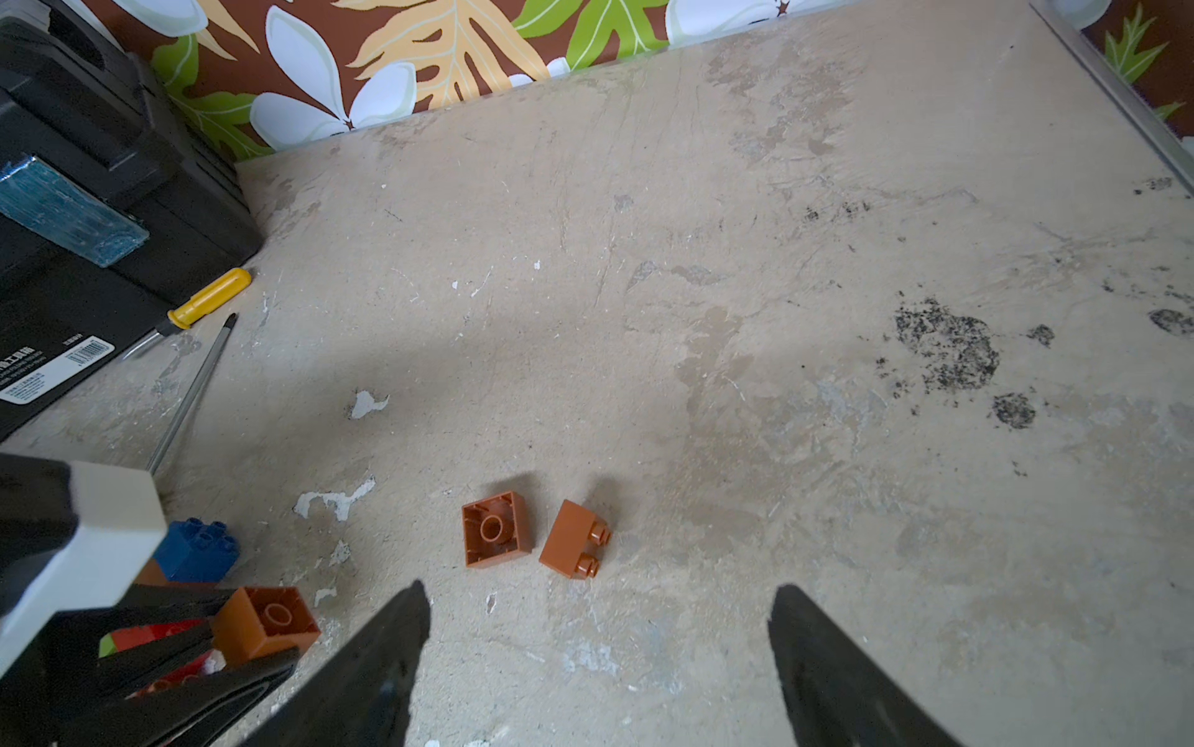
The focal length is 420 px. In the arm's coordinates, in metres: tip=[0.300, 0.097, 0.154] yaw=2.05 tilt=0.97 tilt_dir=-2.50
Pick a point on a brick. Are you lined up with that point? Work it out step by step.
Brick: at (265, 623)
Where the gripper would land, going straight down: (658, 611)
Error right in the image ≈ -0.179 m
Error up in the image ≈ -0.007 m
Image right, in the arm's axes = (cos(yaw), sin(yaw)) = (cos(2.05), sin(2.05)) = (-0.461, 0.887)
Image up, in the arm's axes = (-sin(yaw), cos(yaw)) = (-0.887, -0.461)
Move = error right · image right + error up · image up = -0.179 · (-0.461, 0.887) + (-0.007) · (-0.887, -0.461) = (0.089, -0.156) m
New position = tip + move = (0.300, 0.097) + (0.089, -0.156) = (0.389, -0.059) m
Distance to move = √(0.089² + (-0.156)²) = 0.180 m
Lined up (within 0.02 m)? 0.180 ≥ 0.02, so no
